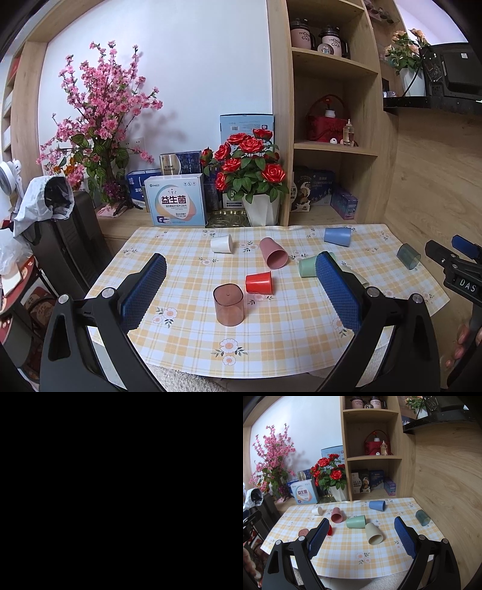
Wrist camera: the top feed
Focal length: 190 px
1. Camera-to-checked tablecloth near (187, 280) range? No need to be exact. Reply in plain English.
Measured from the camera, the checked tablecloth near (187, 280) is 50 cm away.
2. Is the white box near (175, 201) more than 36 cm from where the picture was taken? (yes/no)
Yes.
3. distance camera the surface at (135, 78)
No need to be exact. Reply in plain English.
Looking through the camera, the surface at (135, 78) is about 82 cm away.
4. What's the camera's distance to the surface at (282, 194)? No need to be exact. Reply in plain English.
The distance from the camera to the surface at (282, 194) is 64 cm.
5. Which of the surface at (127, 207) or the surface at (253, 48) is the shorter distance from the camera? Reply in plain English.
In the comparison between the surface at (127, 207) and the surface at (253, 48), the closer to the camera is the surface at (253, 48).
